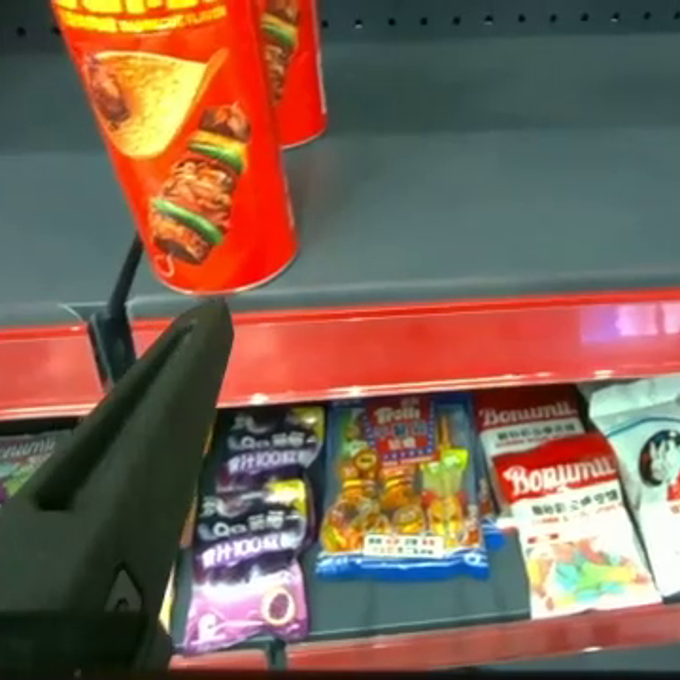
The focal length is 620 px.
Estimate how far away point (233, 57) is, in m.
0.206
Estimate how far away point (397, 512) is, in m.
0.598
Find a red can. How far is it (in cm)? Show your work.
Pixel: (193, 152)
Opposite edges: (109, 152), (274, 121)
Size in the image = sqrt((274 - 109)**2 + (152 - 121)**2) = 168 px
Physical size ~ 6.0 cm
Depth = focal length * physical size / size in the image = 620 * 6.0 / 168 = 22.1 cm
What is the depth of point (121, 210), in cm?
30.6
